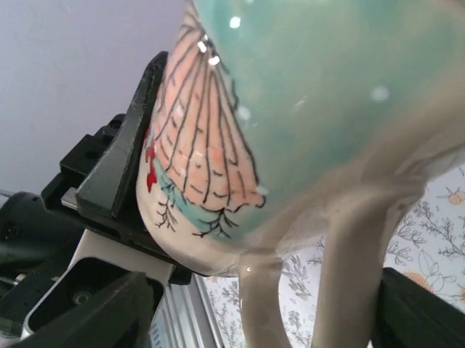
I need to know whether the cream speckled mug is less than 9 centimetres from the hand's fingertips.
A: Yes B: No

A

